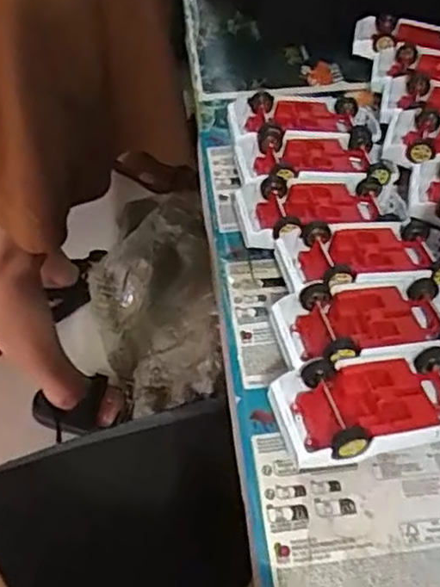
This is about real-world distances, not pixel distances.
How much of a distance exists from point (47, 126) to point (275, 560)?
50.7 centimetres

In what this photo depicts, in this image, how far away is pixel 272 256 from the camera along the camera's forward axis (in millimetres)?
471

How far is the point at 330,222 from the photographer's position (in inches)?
17.86

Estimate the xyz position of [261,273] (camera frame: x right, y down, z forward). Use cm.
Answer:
(3.0, -1.5, 46.7)

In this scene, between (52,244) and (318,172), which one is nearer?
(318,172)

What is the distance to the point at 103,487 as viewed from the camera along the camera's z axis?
0.534m

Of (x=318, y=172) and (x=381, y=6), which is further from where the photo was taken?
(x=381, y=6)

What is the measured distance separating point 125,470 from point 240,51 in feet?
1.402

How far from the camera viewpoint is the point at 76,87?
0.660 m

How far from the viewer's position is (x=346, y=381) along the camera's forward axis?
372 mm

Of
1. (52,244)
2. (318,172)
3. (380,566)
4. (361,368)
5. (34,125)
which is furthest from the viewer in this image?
(52,244)

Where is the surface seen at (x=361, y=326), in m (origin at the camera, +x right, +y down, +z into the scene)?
(0.088, 0.021, 0.400)

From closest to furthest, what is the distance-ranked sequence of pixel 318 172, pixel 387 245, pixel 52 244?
pixel 387 245 → pixel 318 172 → pixel 52 244

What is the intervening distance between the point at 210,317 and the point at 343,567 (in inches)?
31.85

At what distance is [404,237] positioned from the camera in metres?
0.469

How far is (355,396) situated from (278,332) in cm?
6.1

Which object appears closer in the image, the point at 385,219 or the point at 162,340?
the point at 385,219

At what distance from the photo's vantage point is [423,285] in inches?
16.87

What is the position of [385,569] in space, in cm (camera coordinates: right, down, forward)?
(8.6, 14.3, 33.4)

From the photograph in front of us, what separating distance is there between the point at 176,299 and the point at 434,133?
703 mm

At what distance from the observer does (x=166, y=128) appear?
2.546ft

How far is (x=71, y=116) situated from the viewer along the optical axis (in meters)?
0.680

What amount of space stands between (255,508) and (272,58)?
45.0 cm
